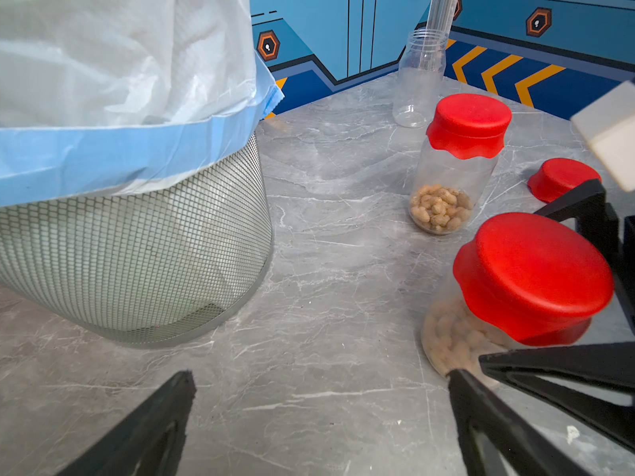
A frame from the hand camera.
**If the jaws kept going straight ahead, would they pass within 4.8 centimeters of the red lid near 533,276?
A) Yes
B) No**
B)

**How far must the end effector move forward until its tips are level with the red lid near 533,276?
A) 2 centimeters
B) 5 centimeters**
B)

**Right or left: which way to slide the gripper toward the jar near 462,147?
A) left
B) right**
B)

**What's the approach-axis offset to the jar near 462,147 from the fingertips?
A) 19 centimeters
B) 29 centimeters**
A)

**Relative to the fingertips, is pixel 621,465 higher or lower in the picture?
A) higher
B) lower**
B)

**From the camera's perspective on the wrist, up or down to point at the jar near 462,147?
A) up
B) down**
A)

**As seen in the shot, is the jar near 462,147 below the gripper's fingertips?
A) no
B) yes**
A)

